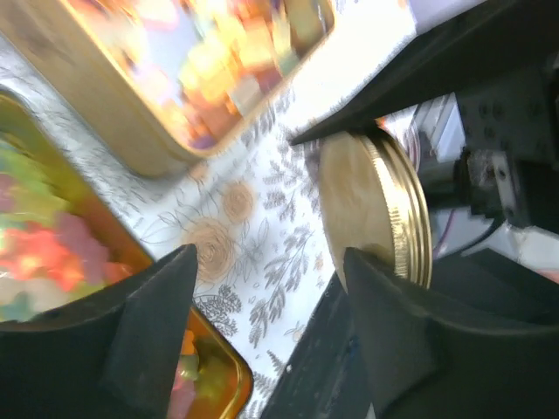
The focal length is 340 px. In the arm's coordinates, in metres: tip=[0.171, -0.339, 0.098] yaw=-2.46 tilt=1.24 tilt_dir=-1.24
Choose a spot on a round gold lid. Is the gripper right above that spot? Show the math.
Round gold lid: pixel (373, 205)
Spot straight below the gripper: (176, 262)
Offset right in the image ≈ 0.020 m
Offset up in the image ≈ 0.018 m
Image right, in the arm's axes = (cos(yaw), sin(yaw)) = (cos(-2.46), sin(-2.46)) = (-0.777, -0.630)
Image up, in the arm's axes = (-sin(yaw), cos(yaw)) = (0.630, -0.777)
Move = offset right · image right + offset up · image up = 0.020 · (-0.777, -0.630) + 0.018 · (0.630, -0.777) = (-0.004, -0.027) m
Target = tip + move = (0.171, -0.339) + (-0.004, -0.027) = (0.167, -0.366) m
Length of the move = √((-0.004)² + (-0.027)²) = 0.027 m
Lined up (within 0.02 m)? 0.027 ≥ 0.02, so no
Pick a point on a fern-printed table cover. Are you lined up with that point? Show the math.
Fern-printed table cover: pixel (247, 207)
Spot straight below the gripper: (176, 262)
Offset right in the image ≈ 0.052 m
Offset up in the image ≈ 0.042 m
Image right, in the arm's axes = (cos(yaw), sin(yaw)) = (cos(-2.46), sin(-2.46)) = (-0.777, -0.630)
Image up, in the arm's axes = (-sin(yaw), cos(yaw)) = (0.630, -0.777)
Move = offset right · image right + offset up · image up = 0.052 · (-0.777, -0.630) + 0.042 · (0.630, -0.777) = (-0.014, -0.065) m
Target = tip + move = (0.171, -0.339) + (-0.014, -0.065) = (0.157, -0.404) m
Length of the move = √((-0.014)² + (-0.065)²) = 0.066 m
Lined up (within 0.02 m)? 0.066 ≥ 0.02, so no
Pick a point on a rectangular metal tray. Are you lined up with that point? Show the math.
Rectangular metal tray: pixel (224, 386)
Spot straight below the gripper: (176, 262)
Offset right in the image ≈ 0.010 m
Offset up in the image ≈ -0.064 m
Image right, in the arm's axes = (cos(yaw), sin(yaw)) = (cos(-2.46), sin(-2.46)) = (-0.777, -0.630)
Image up, in the arm's axes = (-sin(yaw), cos(yaw)) = (0.630, -0.777)
Move = offset right · image right + offset up · image up = 0.010 · (-0.777, -0.630) + (-0.064) · (0.630, -0.777) = (-0.048, 0.043) m
Target = tip + move = (0.171, -0.339) + (-0.048, 0.043) = (0.123, -0.296) m
Length of the move = √((-0.048)² + 0.043²) = 0.064 m
Lined up (within 0.02 m)? 0.064 ≥ 0.02, so no
